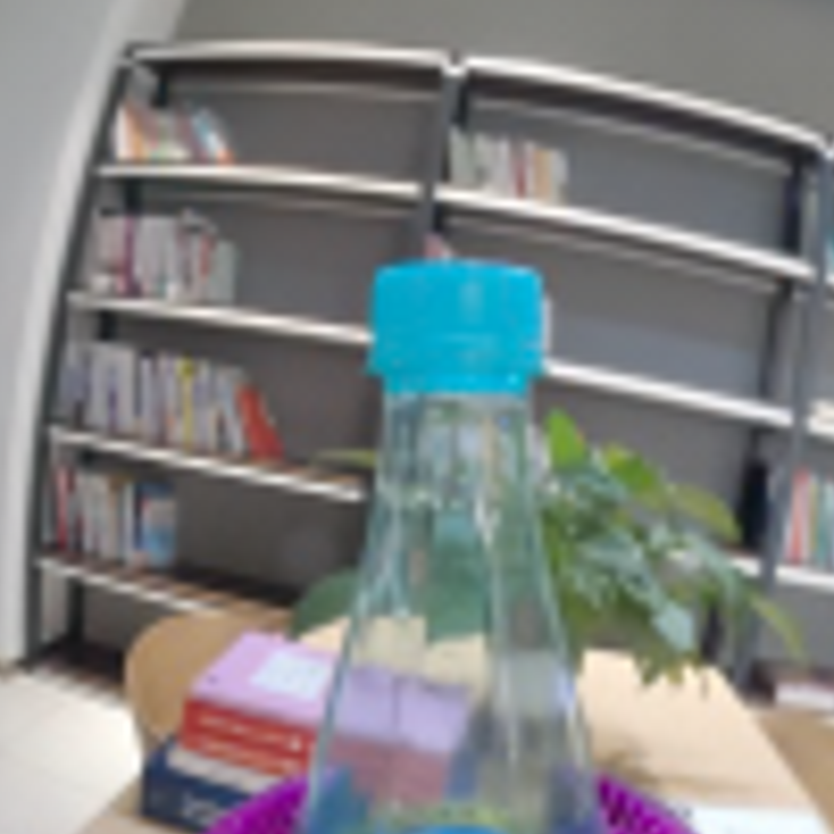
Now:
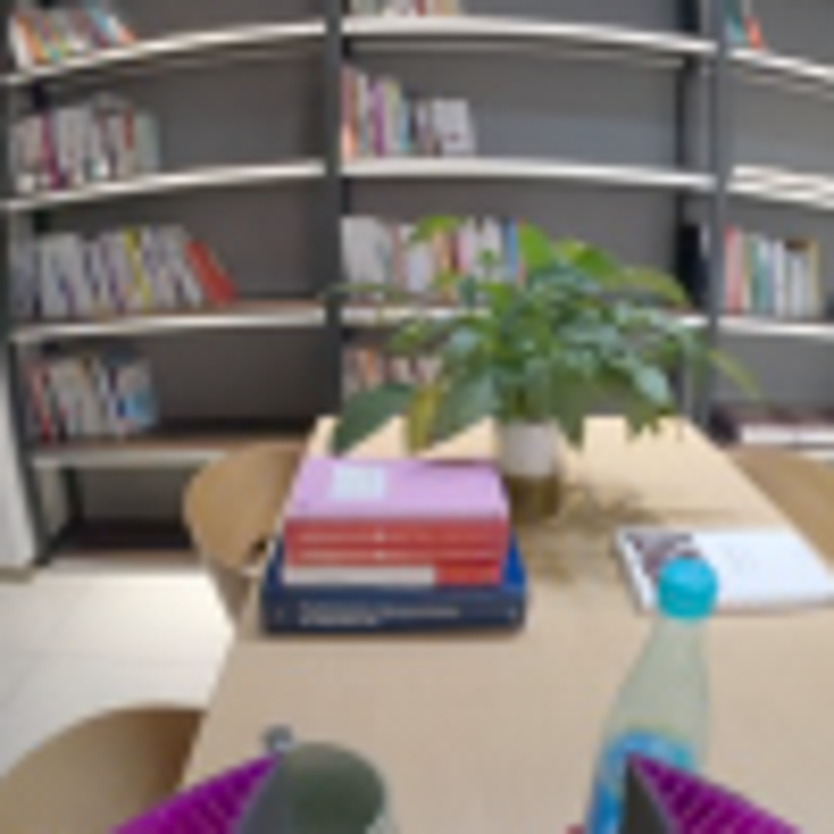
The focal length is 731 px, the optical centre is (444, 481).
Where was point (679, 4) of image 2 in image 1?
[783, 223]
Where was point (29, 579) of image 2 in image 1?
[8, 677]
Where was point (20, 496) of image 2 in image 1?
[20, 592]
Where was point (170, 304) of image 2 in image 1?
[211, 445]
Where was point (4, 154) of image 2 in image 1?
[82, 245]
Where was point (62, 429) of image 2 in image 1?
[78, 541]
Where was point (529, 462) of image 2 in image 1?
[517, 693]
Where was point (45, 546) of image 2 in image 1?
[33, 650]
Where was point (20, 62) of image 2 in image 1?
[119, 154]
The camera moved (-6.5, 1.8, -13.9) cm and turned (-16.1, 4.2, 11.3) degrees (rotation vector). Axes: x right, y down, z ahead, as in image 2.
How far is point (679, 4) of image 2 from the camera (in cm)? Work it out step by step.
In image 1: (783, 223)
Lens distortion: too large to triangulate
Depth by eye: about 188.4 cm
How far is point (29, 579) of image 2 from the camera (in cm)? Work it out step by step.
In image 1: (8, 677)
Lens distortion: too large to triangulate
Depth by eye: about 215.6 cm
